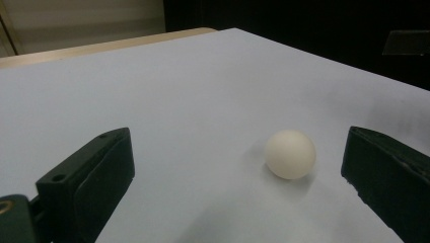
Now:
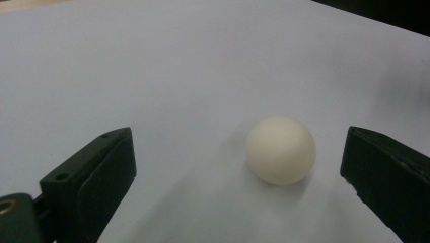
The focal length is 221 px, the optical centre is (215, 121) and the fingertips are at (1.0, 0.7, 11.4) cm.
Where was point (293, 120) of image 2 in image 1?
[300, 132]
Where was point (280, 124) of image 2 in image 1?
[290, 133]
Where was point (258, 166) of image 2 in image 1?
[274, 163]
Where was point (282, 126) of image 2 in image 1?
[292, 134]
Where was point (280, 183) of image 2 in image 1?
[291, 178]
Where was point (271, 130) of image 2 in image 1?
[284, 137]
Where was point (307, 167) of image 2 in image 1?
[310, 166]
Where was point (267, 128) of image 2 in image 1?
[280, 135]
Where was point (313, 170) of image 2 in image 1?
[316, 175]
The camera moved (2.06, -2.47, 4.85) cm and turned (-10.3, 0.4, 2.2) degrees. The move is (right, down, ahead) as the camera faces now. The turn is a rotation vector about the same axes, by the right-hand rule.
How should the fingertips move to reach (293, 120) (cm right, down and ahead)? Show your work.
Same point in image 1: (300, 132)
Lens distortion: small
Without the rotation = (300, 132) rotated by (10.3, -0.4, -2.2) degrees = (299, 89)
Shift in y = 89 - 120 = -31 px
Pixels from centre = 89 - 121 = -32 px
Depth = (focal length * move down - pixels from centre * move ahead) / shift = (221 * (-2.47) - (-32) * 4.85) / (-31) = (-545.87 - (-155.2)) / (-31) = -390.67 / (-31) = 12.6 cm
Right of the camera = (x - centre x) * depth / focal length = (293 - 215) * 12.6 / 221 = 4.4 cm
Down from the camera = (y - centre y) * depth / focal length = (120 - 121) * 12.6 / 221 = -0.1 cm
Offset = (right, down, depth) - fingertips = (4.4, -0.1, 12.6) - (1.0, 0.7, 11.4) = (3.4, -0.8, 1.2) cm
Between the fingers? maybe
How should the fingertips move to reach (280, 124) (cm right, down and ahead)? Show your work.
Same point in image 1: (290, 133)
Lens distortion: small
Without the rotation = (290, 133) rotated by (10.3, -0.4, -2.2) degrees = (288, 90)
Shift in y = 90 - 124 = -34 px
Pixels from centre = 90 - 121 = -31 px
Depth = (focal length * move down - pixels from centre * move ahead) / shift = (221 * (-2.47) - (-31) * 4.85) / (-34) = (-545.87 - (-150.35)) / (-34) = -395.52 / (-34) = 11.6 cm
Right of the camera = (x - centre x) * depth / focal length = (280 - 215) * 11.6 / 221 = 3.4 cm
Down from the camera = (y - centre y) * depth / focal length = (124 - 121) * 11.6 / 221 = 0.2 cm
Offset = (right, down, depth) - fingertips = (3.4, 0.2, 11.6) - (1.0, 0.7, 11.4) = (2.4, -0.5, 0.2) cm
Between the fingers? maybe
